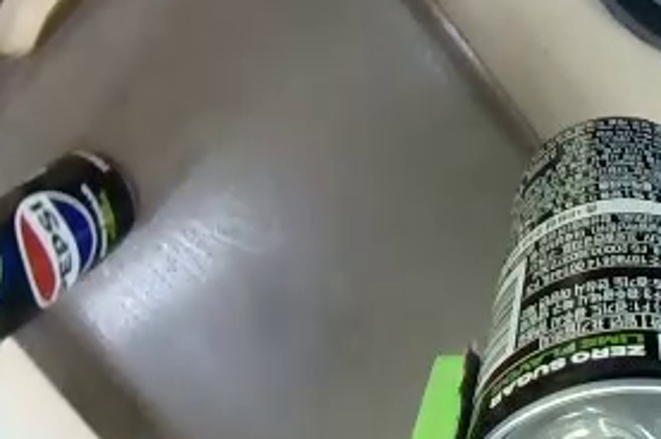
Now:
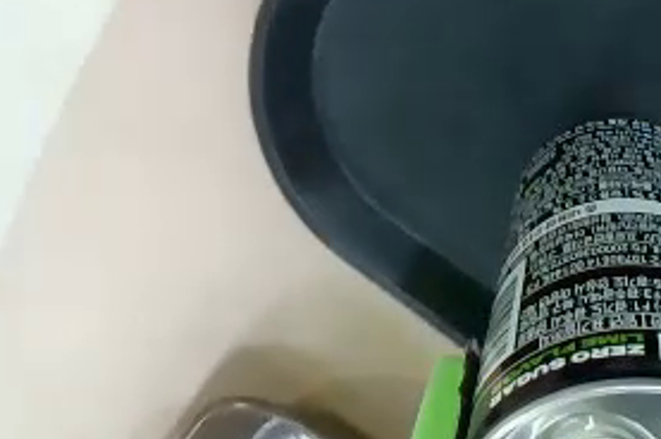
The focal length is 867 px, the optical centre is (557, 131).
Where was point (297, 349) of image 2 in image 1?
out of view
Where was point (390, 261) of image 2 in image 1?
out of view
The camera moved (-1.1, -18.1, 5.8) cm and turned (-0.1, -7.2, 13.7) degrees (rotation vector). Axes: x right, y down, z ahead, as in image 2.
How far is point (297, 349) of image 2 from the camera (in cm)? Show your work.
Same point in image 1: out of view, so can't triangulate
Depth by eye: about 26.3 cm
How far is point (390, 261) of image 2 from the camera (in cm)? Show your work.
Same point in image 1: out of view, so can't triangulate
Depth by eye: about 24.0 cm
